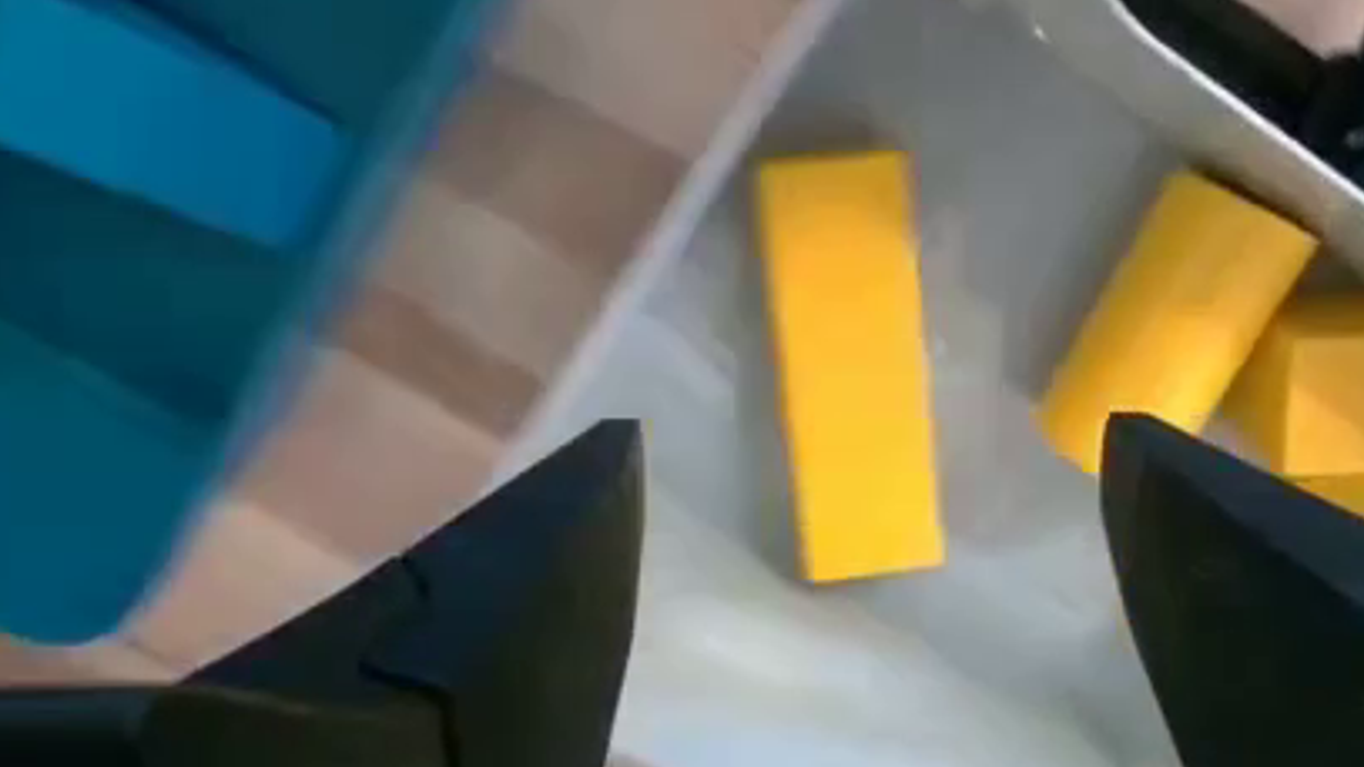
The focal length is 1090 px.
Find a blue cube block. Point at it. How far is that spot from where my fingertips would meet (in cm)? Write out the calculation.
Where the fingertips would meet: pixel (884, 461), depth ≈ 10.9 cm
Blue cube block: pixel (78, 85), depth ≈ 20.0 cm
Ahead = object depth − fingertip depth = 20.0 − 10.9 = 9.1 cm
Right of the fingertips ≈ -14.1 cm
Down from the fingertips ≈ -5.4 cm
Straight-line distance = √(ahead² + right² + down²) = √(9.1² + (-14.1)² + (-5.4)²) = 17.6 cm
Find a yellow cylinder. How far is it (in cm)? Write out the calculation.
Pixel: (1218, 256)
Edge pixels: (1087, 471), (1249, 201)
Apparent size = √((1249 − 1087)² + (471 − 201)²) = 315 px
Actual size ≈ 6.2 cm
Distance from the camera = focal length × actual size ÷ apparent size = 1090 × 6.2 ÷ 315 = 21.5 cm
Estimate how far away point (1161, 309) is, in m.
0.217
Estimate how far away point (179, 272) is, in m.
0.231
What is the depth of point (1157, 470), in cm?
9.1
